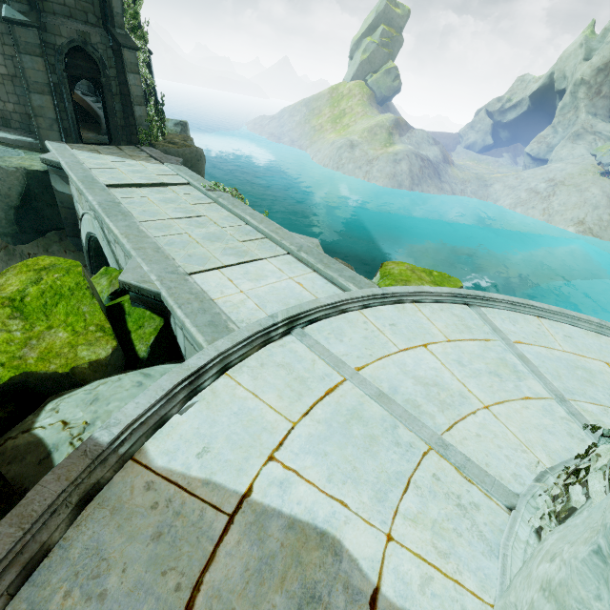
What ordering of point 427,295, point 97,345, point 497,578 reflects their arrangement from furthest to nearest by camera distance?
1. point 427,295
2. point 97,345
3. point 497,578

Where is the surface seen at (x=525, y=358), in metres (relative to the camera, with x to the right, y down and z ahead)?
(4.21, 1.03, 5.82)

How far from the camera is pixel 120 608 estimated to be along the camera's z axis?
7.69ft

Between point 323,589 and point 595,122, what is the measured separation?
224 ft

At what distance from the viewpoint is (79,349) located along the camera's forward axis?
4914 millimetres

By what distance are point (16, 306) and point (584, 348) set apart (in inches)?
430

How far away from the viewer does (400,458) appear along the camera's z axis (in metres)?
3.75

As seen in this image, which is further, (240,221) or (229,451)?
(240,221)

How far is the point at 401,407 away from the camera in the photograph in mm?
4359

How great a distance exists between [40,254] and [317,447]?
47.9 ft

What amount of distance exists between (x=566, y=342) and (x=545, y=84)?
74.8 m

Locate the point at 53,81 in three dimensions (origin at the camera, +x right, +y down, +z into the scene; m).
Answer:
(-10.09, -8.98, 12.25)

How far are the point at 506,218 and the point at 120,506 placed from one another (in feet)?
171

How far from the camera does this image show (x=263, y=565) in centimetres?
270

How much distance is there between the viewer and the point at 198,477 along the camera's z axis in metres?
3.20

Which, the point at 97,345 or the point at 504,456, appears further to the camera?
the point at 97,345

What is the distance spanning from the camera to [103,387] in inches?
181

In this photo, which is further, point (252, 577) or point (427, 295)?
point (427, 295)

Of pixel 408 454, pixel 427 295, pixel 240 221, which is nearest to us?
pixel 408 454

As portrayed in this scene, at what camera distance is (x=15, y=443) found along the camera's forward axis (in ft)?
12.2

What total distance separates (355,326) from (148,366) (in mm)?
3906

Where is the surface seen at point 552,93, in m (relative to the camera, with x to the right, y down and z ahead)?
(45.94, -39.22, 56.66)

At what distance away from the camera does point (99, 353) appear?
4969 mm
